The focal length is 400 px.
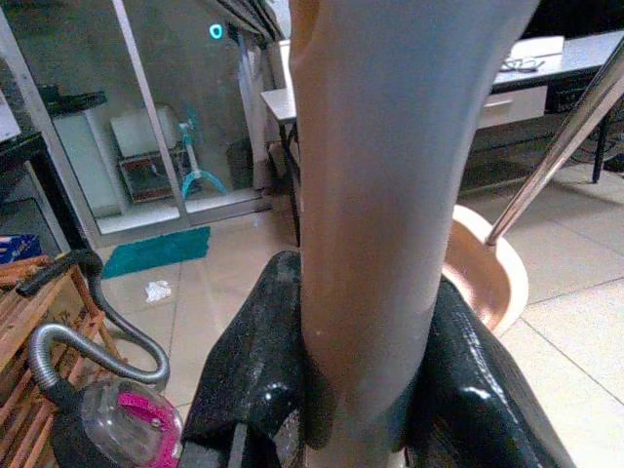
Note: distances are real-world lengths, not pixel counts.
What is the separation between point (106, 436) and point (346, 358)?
0.855m

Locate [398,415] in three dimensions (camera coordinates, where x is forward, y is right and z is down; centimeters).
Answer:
(6.5, 1.3, 2.9)

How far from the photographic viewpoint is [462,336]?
0.063 m

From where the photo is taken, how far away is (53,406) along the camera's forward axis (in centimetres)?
75.3

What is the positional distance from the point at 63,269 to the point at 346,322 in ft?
3.484

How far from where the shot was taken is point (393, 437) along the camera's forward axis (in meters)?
0.068

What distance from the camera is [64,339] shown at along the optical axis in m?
0.823

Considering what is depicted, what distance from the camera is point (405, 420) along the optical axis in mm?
67

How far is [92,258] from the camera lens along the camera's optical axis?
41.14 inches

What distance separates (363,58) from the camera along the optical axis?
53 millimetres

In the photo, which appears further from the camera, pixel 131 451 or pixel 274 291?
pixel 131 451

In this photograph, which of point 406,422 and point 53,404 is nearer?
point 406,422

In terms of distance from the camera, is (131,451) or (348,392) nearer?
(348,392)

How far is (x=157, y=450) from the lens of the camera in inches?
31.33

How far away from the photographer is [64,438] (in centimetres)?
72.0

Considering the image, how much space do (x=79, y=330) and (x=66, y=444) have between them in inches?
15.01

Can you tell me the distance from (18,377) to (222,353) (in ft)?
3.282

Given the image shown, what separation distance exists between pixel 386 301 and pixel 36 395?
3.198 ft

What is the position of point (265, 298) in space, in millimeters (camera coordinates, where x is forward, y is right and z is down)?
(66, -8, 10)

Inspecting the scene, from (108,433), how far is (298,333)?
0.851 m

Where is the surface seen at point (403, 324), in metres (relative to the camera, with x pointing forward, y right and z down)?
(0.056, 0.012, 0.012)
